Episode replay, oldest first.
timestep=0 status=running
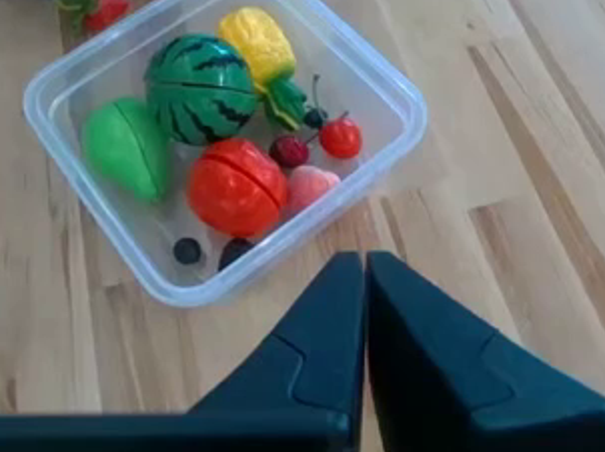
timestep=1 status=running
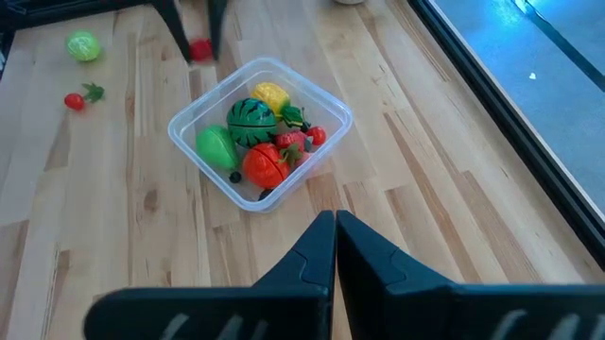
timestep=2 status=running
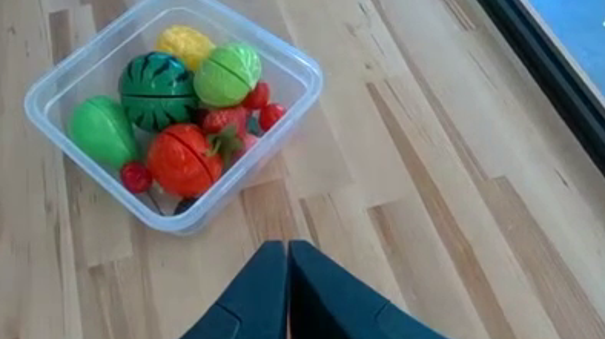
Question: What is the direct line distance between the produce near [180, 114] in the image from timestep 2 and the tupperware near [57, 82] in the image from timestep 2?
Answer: 10.7 centimeters

